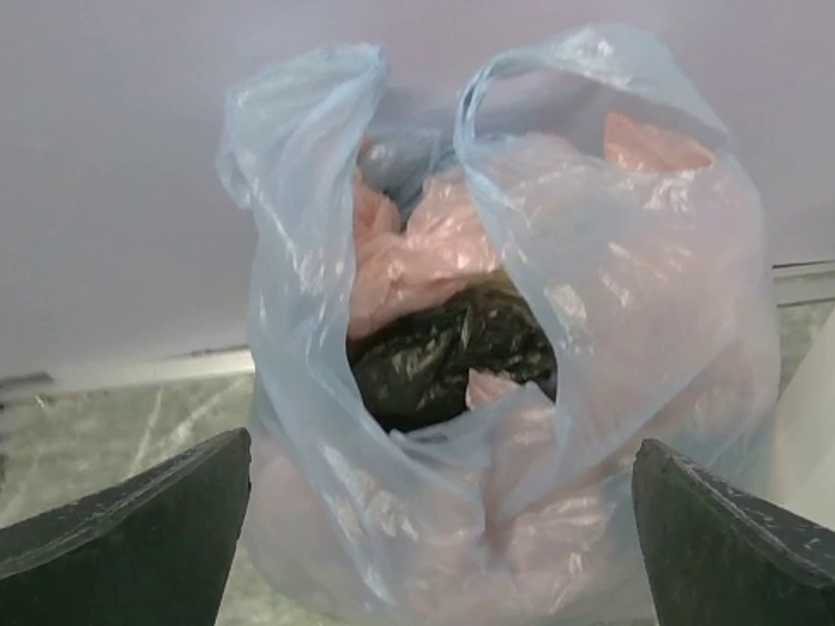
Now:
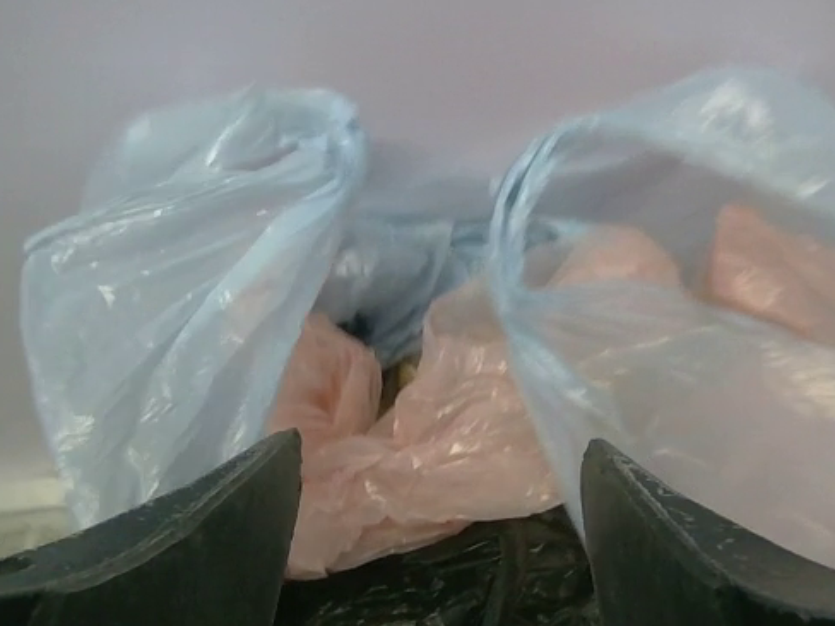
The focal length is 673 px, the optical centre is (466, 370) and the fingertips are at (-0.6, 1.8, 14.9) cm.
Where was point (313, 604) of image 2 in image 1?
[363, 348]
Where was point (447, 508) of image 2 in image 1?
[437, 268]
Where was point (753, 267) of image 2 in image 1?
[626, 151]
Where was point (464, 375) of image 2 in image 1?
[445, 199]
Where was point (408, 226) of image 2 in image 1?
[414, 131]
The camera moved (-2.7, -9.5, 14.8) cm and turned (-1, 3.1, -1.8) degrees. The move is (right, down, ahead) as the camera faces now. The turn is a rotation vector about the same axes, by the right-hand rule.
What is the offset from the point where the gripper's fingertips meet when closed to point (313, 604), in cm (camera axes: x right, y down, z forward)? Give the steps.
Match in image 1: (363, 348)
Lens distortion: small
Without the rotation = (363, 348) rotated by (1, -3.1, 1.8) degrees = (326, 332)
Disparity in y = 332 - 604 = -272 px
Pixels from centre = 332 - 370 = -38 px
Depth = (focal length * move down - pixels from centre * move ahead) / disparity = (673 * (-9.5) - (-38) * 14.8) / (-272) = (-6393.5 - (-562.4)) / (-272) = -5831.1 / (-272) = 21.4 cm
Right of the camera = (x - centre x) * depth / focal length = (313 - 466) * 21.4 / 673 = -4.9 cm
Down from the camera = (y - centre y) * depth / focal length = (604 - 370) * 21.4 / 673 = 7.4 cm
Offset = (right, down, depth) - fingertips = (-4.9, 7.4, 21.4) - (-0.6, 1.8, 14.9) = (-4.3, 5.6, 6.5) cm
If I closed now, would that point be between the fingertips? no
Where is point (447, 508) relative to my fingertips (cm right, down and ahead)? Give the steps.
Match in image 1: (437, 268)
Lens distortion: small
Without the rotation = (437, 268) rotated by (1, -3.1, 1.8) degrees = (404, 254)
Disparity in y = 254 - 508 = -254 px
Pixels from centre = 254 - 370 = -116 px
Depth = (focal length * move down - pixels from centre * move ahead) / disparity = (673 * (-9.5) - (-116) * 14.8) / (-254) = (-6393.5 - (-1716.8)) / (-254) = -4676.7 / (-254) = 18.4 cm
Right of the camera = (x - centre x) * depth / focal length = (447 - 466) * 18.4 / 673 = -0.5 cm
Down from the camera = (y - centre y) * depth / focal length = (508 - 370) * 18.4 / 673 = 3.8 cm
Offset = (right, down, depth) - fingertips = (-0.5, 3.8, 18.4) - (-0.6, 1.8, 14.9) = (0.1, 2.0, 3.5) cm
If I closed now, would that point be between the fingertips? no
